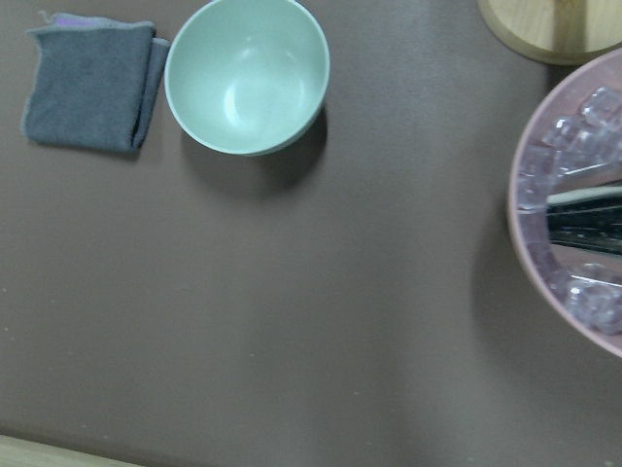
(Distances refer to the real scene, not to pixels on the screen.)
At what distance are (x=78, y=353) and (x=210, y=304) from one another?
132 mm

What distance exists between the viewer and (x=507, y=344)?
1.145 feet

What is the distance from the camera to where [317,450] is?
0.363m

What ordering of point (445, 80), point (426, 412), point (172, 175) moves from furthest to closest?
point (172, 175) → point (445, 80) → point (426, 412)

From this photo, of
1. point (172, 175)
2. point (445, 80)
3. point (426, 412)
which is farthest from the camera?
point (172, 175)

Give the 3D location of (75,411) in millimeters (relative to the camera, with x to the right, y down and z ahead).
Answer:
(-211, 159, 399)

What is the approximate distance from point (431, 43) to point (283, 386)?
31.8 cm

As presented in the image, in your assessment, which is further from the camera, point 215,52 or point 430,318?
point 215,52

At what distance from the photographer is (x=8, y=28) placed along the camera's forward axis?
18.21 inches

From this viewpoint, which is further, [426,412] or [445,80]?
[445,80]

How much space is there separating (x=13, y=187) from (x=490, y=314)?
45.4 centimetres

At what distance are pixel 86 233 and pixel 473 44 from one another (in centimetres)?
38.5

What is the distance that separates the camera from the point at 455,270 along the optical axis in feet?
1.187

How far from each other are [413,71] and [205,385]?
0.323 m

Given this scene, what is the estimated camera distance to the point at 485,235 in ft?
1.185

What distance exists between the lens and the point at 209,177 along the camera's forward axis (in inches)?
15.98

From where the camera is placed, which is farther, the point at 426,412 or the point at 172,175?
the point at 172,175

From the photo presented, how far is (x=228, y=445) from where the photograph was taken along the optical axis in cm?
37.4

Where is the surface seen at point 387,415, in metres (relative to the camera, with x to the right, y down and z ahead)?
(0.060, 0.146, 0.357)

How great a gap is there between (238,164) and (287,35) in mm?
119

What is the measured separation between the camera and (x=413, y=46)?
0.390 meters

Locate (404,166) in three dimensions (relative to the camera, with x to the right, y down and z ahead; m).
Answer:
(0.078, -0.055, 0.379)

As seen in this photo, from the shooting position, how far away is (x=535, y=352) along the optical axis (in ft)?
1.132
